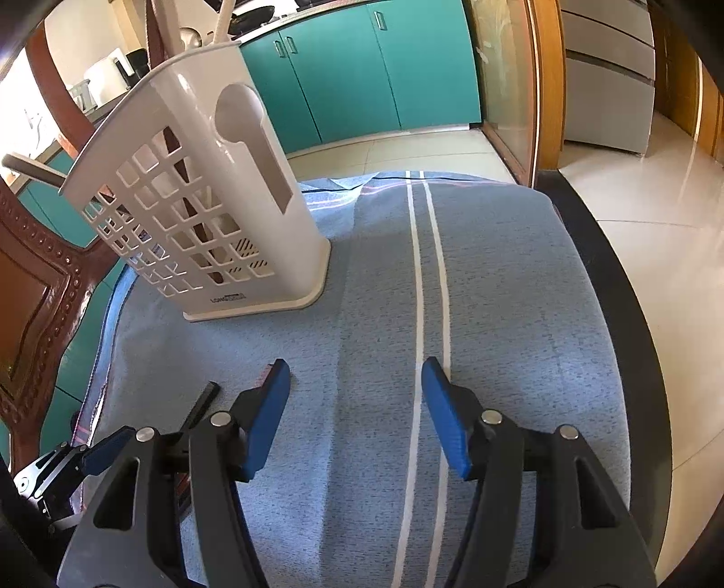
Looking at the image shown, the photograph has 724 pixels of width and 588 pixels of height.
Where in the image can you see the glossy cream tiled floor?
(656,189)

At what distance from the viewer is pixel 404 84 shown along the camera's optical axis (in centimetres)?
100.3

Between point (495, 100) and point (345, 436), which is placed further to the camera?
point (495, 100)

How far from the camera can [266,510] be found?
0.303 feet

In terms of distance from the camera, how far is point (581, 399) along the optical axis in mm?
79

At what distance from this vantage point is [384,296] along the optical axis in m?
0.149

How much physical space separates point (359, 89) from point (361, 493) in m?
1.401

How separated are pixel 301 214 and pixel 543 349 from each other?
0.146 m

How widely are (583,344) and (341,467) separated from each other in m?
0.117

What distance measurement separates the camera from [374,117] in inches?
45.86

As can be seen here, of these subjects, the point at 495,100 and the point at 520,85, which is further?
the point at 495,100

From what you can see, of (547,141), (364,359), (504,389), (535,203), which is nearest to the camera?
(504,389)

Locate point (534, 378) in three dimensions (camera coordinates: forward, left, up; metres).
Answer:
(0.095, -0.073, -0.035)

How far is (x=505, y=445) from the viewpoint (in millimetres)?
60

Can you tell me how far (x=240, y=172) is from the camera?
105mm

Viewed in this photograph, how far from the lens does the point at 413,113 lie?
1125mm

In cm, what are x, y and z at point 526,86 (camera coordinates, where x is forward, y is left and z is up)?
(52.2, -48.2, 59.1)

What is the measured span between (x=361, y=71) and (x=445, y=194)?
4.005 ft
